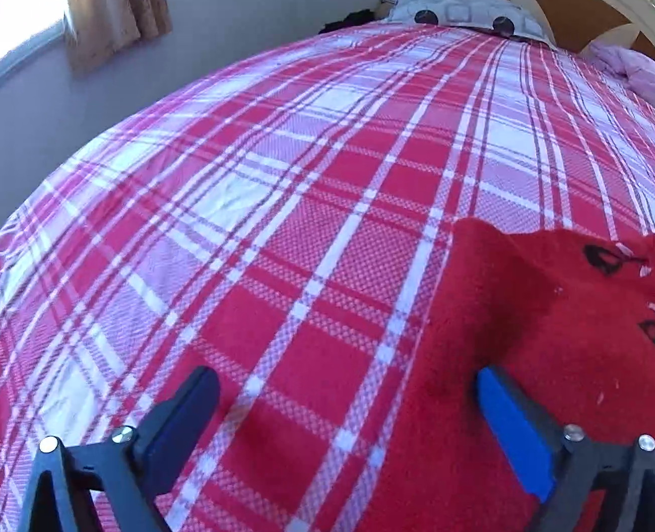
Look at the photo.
- Estimate how far from the lens the spot at pixel 304,194 is.
- Approximately 18.3 centimetres.
- The spot at pixel 473,345 or the spot at pixel 301,231, farther from camera?
- The farther one is the spot at pixel 301,231.
- How much distance separates the camera from the sweater at 580,340?
- It's roughly 9.5 centimetres from the lens.
